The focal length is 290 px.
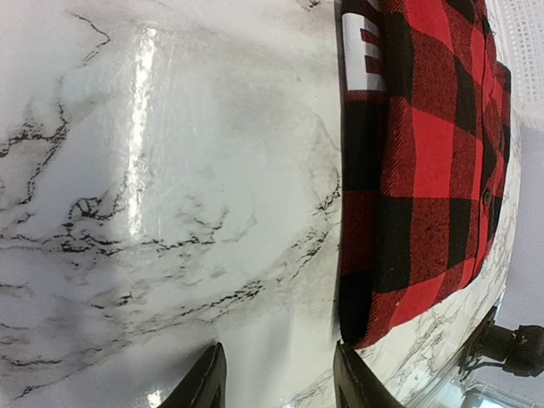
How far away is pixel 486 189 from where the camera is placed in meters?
0.170

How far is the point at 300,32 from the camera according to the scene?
97mm

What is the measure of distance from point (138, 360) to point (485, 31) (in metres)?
0.271

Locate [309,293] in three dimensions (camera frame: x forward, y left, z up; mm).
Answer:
(118, -14, -36)

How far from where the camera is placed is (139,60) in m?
0.068

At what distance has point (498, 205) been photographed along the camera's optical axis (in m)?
0.247

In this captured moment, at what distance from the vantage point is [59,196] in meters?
0.061

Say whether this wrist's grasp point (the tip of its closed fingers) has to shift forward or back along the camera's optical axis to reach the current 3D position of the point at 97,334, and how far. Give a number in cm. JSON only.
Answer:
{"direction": "back", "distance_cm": 2.3}

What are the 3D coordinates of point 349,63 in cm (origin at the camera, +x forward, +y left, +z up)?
(10.7, -3.0, 6.1)

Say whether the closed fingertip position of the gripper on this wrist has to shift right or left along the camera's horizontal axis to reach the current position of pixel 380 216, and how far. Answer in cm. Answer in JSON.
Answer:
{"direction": "right", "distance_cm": 3.9}

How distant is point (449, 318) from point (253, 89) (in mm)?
285

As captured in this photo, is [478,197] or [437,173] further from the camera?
[478,197]

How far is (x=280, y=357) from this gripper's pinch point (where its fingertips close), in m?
0.023

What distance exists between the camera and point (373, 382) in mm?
64

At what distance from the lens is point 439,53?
0.110 metres

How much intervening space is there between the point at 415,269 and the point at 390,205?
36 mm

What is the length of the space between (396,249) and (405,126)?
50 millimetres

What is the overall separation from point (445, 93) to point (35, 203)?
168mm

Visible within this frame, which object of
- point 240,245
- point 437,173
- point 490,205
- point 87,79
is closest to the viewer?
point 87,79

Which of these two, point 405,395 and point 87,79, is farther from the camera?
point 405,395

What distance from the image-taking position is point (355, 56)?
0.346 feet

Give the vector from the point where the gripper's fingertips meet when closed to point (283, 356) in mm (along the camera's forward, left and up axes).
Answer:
(21, -2, -11)

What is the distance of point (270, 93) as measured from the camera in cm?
9.4

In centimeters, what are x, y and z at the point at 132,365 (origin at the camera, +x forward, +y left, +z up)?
(7.7, 4.8, -5.1)

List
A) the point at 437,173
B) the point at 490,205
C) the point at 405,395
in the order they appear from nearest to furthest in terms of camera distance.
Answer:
the point at 437,173 → the point at 490,205 → the point at 405,395

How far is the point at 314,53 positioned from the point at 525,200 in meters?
0.648

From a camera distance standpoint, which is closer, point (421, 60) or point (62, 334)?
point (62, 334)
